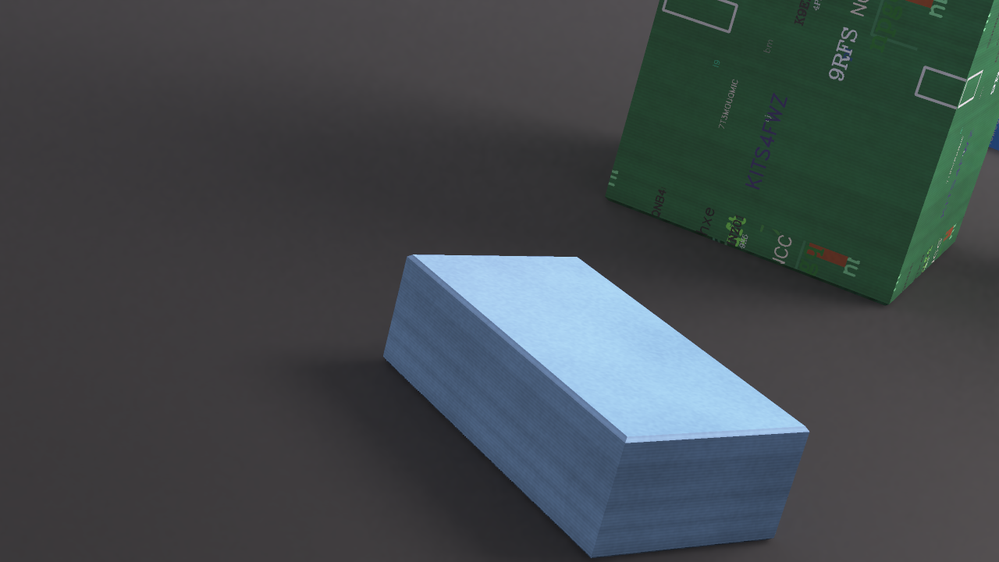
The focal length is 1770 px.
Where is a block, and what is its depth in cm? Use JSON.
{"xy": [593, 403], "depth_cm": 24.2}
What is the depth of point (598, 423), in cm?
23.9
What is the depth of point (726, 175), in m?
0.385
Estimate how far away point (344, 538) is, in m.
0.230
